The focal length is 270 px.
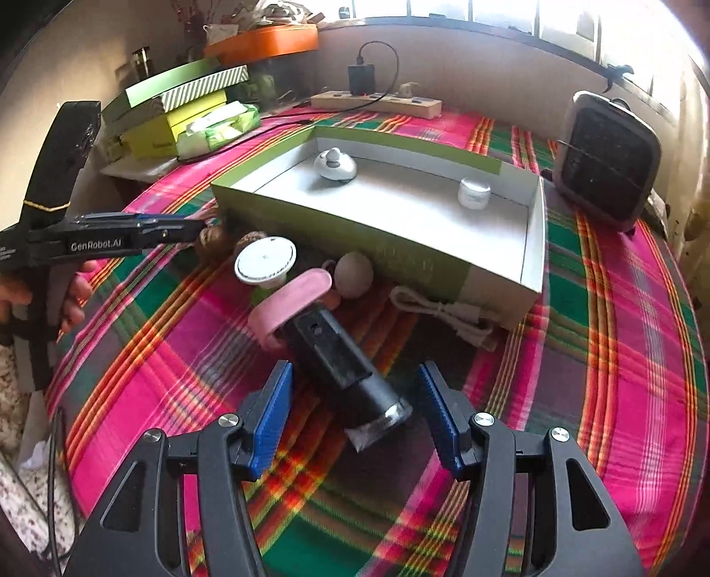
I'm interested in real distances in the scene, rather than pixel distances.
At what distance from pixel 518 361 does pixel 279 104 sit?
0.68 meters

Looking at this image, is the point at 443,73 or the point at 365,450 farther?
the point at 443,73

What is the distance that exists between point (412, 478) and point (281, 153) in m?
0.28

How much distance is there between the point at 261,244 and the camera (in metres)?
0.14

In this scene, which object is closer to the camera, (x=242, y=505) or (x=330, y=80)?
(x=242, y=505)

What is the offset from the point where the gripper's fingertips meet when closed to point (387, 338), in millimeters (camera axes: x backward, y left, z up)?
(-11, -17, 15)

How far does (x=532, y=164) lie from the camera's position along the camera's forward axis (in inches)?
10.95

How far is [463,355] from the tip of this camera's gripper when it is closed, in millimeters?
56

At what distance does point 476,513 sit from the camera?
42 millimetres

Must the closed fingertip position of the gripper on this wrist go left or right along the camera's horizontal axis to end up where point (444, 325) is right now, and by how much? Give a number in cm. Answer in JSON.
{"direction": "right", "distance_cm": 4.8}

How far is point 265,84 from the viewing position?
1.494 ft

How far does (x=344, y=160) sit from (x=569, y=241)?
0.718 ft

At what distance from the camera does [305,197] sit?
8.85 inches

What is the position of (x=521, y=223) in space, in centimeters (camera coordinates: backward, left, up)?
(-18.9, -13.9, 6.1)

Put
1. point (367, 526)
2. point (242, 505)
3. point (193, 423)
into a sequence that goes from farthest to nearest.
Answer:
point (193, 423)
point (367, 526)
point (242, 505)

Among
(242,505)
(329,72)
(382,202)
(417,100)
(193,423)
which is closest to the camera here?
(242,505)

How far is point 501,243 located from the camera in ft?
0.58

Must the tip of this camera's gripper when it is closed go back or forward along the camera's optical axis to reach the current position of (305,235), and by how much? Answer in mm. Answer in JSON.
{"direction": "forward", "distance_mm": 45}

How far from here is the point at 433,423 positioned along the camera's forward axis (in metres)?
0.09

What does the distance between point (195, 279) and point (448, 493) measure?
0.668 feet

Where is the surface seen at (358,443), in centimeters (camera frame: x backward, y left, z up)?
(-9.6, -0.2, -5.7)

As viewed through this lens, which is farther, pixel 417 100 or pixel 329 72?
pixel 329 72

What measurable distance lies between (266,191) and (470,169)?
0.19 m

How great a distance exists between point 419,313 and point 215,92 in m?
0.56

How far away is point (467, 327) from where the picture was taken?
0.431 ft

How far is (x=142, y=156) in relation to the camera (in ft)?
1.44

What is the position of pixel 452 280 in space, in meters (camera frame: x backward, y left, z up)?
(-0.134, -0.051, 0.009)
